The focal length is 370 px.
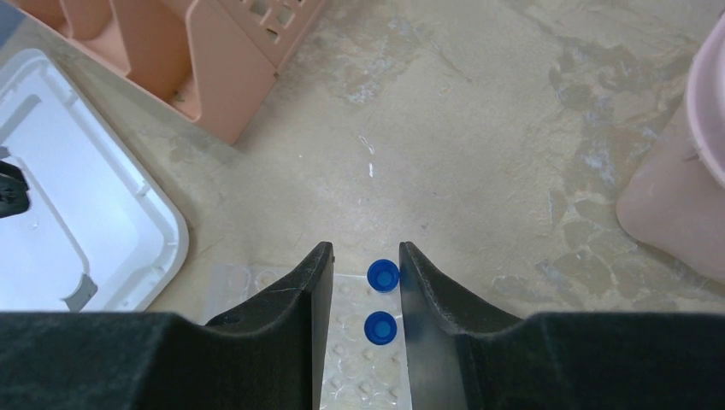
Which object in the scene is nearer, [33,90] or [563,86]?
[563,86]

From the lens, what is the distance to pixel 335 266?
24.5 centimetres

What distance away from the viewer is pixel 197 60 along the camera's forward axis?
222 millimetres

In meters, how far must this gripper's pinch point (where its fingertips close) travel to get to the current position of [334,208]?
0.107

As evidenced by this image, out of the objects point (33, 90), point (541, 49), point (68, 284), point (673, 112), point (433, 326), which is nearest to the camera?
point (433, 326)

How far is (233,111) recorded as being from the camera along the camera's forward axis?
0.266 meters

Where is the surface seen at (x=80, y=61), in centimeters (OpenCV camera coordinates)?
(-27.9, -14.5, 35.4)

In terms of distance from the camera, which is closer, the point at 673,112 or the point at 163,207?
the point at 673,112

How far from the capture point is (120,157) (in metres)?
0.297

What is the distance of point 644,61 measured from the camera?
221 millimetres

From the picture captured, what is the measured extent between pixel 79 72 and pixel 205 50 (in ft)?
0.729

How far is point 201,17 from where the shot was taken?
211mm

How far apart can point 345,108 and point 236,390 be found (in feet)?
0.781

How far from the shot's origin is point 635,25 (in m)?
0.226

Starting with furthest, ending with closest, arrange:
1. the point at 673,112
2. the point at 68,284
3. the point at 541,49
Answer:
1. the point at 68,284
2. the point at 541,49
3. the point at 673,112

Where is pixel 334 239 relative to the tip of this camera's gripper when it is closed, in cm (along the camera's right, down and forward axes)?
(-2.2, 0.4, 9.9)

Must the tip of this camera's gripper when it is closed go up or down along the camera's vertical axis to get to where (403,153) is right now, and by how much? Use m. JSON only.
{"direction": "up", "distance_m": 0.054}

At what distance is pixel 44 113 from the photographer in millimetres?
342

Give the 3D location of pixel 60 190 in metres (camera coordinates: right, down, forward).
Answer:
(-0.270, -0.018, 0.321)

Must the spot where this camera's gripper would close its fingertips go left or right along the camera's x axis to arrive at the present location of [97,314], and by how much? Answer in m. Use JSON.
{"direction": "left", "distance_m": 0.024}

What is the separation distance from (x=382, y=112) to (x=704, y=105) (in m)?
0.194

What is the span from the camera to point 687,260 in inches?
6.99

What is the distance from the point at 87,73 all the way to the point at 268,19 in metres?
0.220

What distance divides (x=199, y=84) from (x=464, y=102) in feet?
0.559

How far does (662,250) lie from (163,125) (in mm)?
361

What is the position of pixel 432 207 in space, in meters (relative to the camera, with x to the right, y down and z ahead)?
(0.040, -0.003, 0.236)
